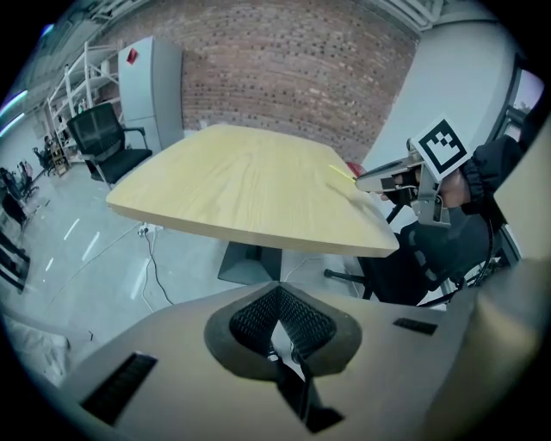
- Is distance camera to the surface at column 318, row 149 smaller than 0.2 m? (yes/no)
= no
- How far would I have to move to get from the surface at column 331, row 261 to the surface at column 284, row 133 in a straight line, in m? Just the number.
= 1.531
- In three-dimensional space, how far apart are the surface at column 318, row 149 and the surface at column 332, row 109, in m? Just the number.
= 1.283
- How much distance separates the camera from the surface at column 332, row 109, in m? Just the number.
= 1.180
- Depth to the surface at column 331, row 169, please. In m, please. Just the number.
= 0.369
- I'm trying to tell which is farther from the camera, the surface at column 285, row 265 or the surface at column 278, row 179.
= surface at column 285, row 265
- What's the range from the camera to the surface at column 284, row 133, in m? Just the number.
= 1.450
